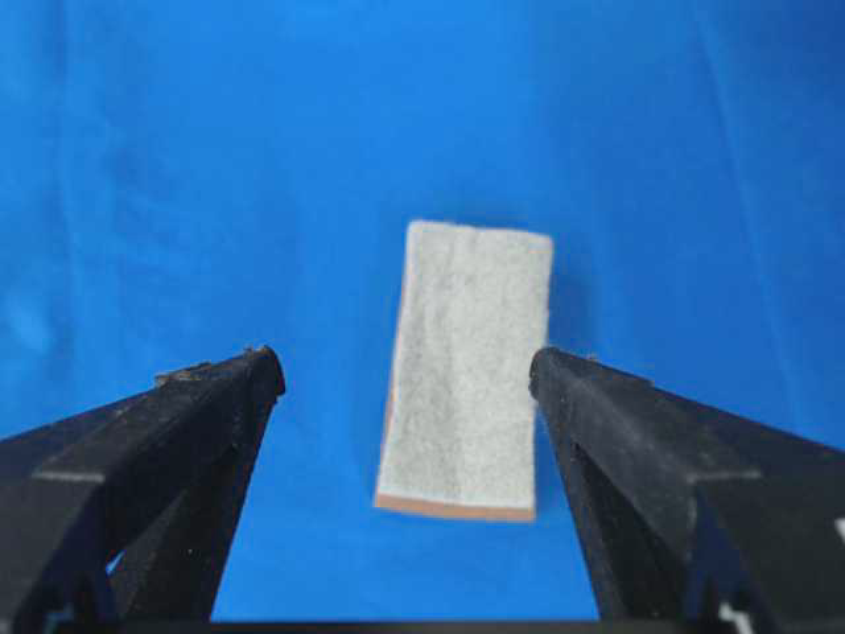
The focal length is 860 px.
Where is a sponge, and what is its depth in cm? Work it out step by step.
Pixel: (473, 313)
Edge pixels: (453, 517), (483, 229)
Span in the image = sqrt((483 - 453)^2 + (517 - 229)^2) = 290 px
Actual span: about 11.3 cm
Distance from the camera = focal length * actual span / span in the image = 860 * 11.3 / 290 = 33.5 cm
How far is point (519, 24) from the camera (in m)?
0.39
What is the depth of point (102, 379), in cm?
33.8
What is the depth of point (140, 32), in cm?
38.6
